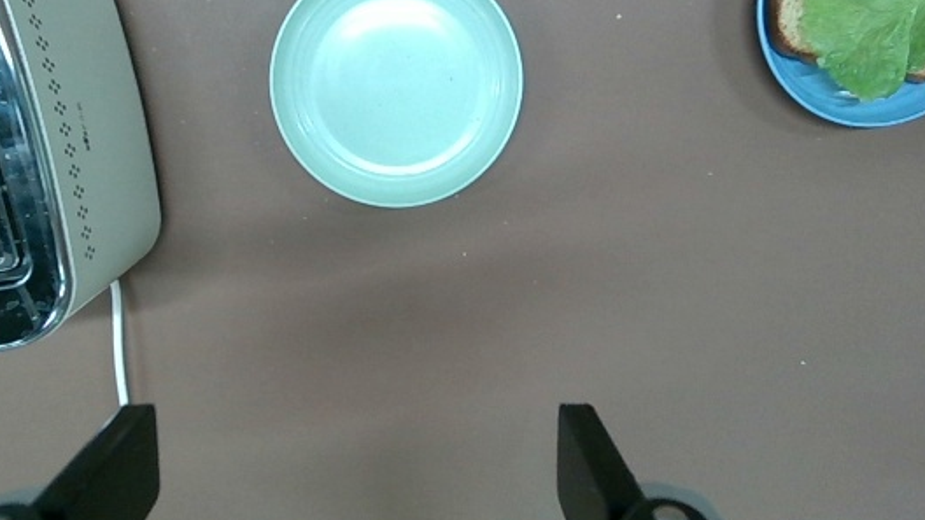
gripper needs to back off from the blue plate at (x=395, y=70) — up or down in the frame?
Options: down | up
down
Would moving the gripper ahead by 29 inches carry its fingertips past the blue plate at (x=395, y=70)?
Options: Yes | No
Yes
